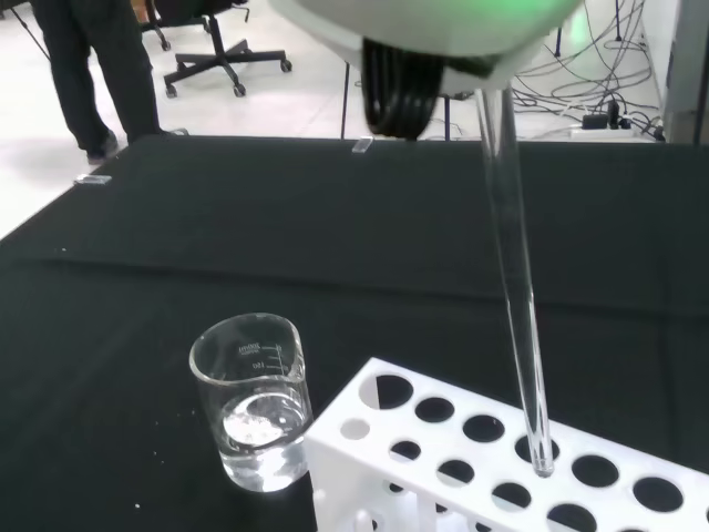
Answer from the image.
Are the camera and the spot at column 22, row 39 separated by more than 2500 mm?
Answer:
yep
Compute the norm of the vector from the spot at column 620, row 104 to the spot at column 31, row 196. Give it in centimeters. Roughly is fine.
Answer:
About 250 cm.
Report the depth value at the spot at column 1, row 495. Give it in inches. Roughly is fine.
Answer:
Its depth is about 18 in.
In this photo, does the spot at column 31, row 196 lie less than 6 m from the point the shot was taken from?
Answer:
yep
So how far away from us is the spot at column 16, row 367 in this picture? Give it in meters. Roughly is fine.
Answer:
That's 0.58 m.
